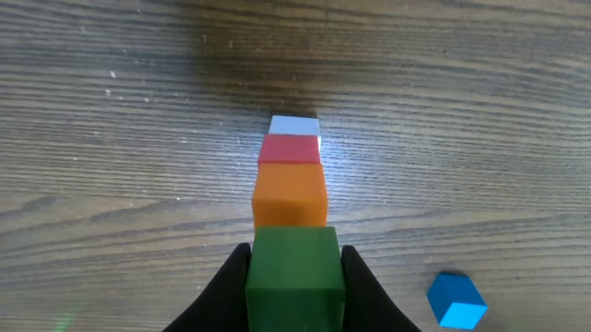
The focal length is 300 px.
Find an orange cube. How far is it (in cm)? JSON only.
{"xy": [290, 197], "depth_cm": 10.9}
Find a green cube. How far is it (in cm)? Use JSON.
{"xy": [294, 281], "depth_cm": 8.0}
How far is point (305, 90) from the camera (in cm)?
16.1
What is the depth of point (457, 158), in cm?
17.9
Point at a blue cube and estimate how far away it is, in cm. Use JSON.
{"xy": [458, 305], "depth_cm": 20.4}
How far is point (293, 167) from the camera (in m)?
0.12
